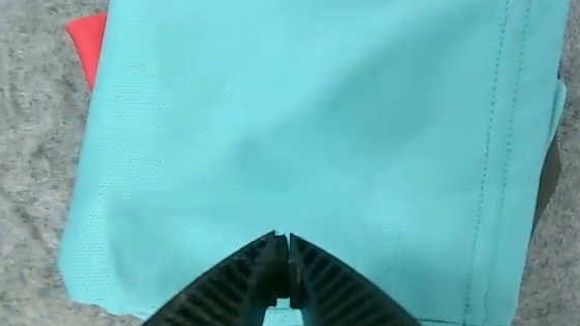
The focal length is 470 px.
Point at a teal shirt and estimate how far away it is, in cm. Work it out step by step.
Location: (301, 98)
Opposite edges: (88, 120), (541, 166)
Size in the image = √((541 - 88)² + (166 - 120)²) = 455 px
Actual size ≈ 16.1 cm
Depth = focal length · actual size / size in the image = 470 · 16.1 / 455 = 16.6 cm
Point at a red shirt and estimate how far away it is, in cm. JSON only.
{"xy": [82, 30], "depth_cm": 21.9}
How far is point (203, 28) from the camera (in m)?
0.17
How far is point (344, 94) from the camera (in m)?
0.17
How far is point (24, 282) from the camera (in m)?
0.25
